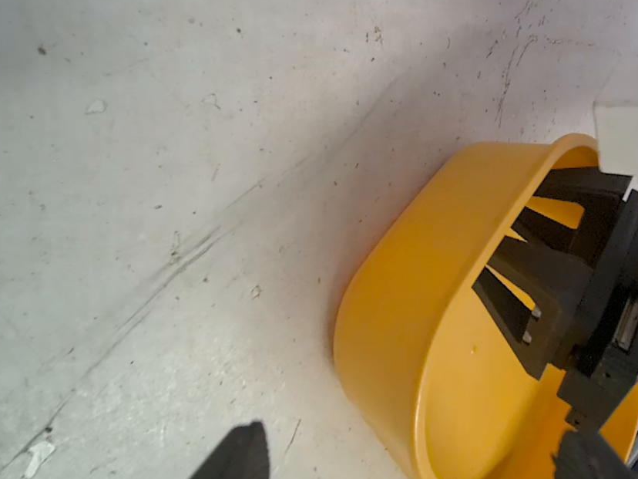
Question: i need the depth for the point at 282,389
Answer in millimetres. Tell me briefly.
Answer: The range from the camera to the point at 282,389 is 229 millimetres.

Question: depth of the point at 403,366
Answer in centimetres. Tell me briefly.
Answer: In camera coordinates, the point at 403,366 has a depth of 18.6 centimetres.

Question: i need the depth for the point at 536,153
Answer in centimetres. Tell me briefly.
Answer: The camera is separated from the point at 536,153 by 21.1 centimetres.

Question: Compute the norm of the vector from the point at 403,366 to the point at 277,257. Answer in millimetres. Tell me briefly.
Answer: Going straight from the point at 403,366 to the point at 277,257 covers 63 millimetres.

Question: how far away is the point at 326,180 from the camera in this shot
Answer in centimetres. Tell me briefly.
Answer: Looking through the camera, the point at 326,180 is about 21.7 centimetres away.

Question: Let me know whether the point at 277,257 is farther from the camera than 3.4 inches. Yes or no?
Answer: yes

